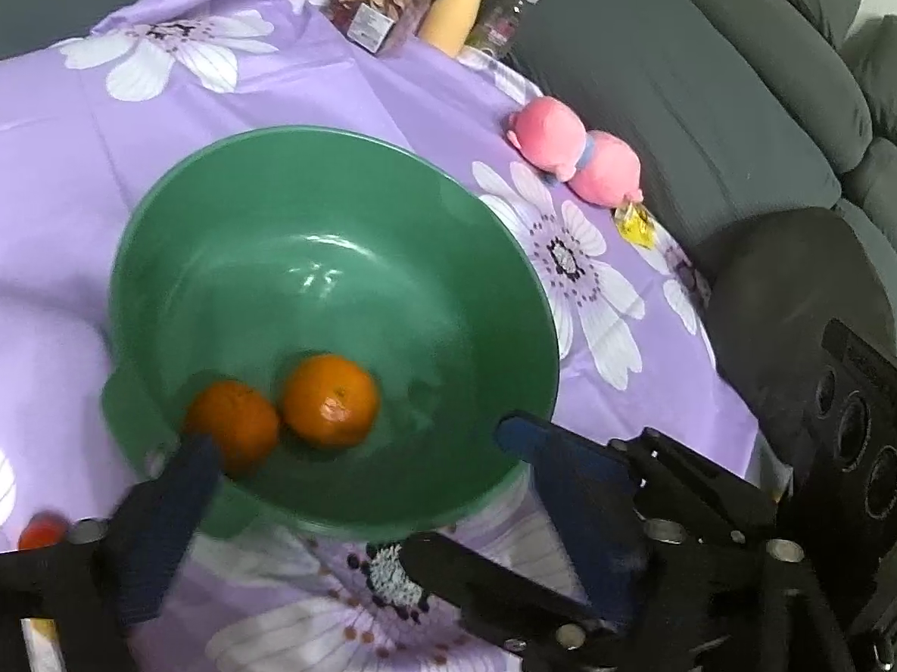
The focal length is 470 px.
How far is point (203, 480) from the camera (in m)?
0.103
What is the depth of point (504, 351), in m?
0.253
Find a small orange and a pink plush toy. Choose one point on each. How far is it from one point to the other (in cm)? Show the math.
Small orange: at (328, 405), depth ≈ 20.5 cm
Pink plush toy: at (598, 166), depth ≈ 48.0 cm
Gap across the image ≈ 34.7 cm
Depth gap = 48.0 − 20.5 = 27.5 cm
Distance = √(gap across the image² + depth gap²) = √(34.7² + 27.5²) = 44.3 cm
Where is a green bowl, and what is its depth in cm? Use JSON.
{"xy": [282, 244], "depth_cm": 27.0}
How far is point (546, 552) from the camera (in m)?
0.237
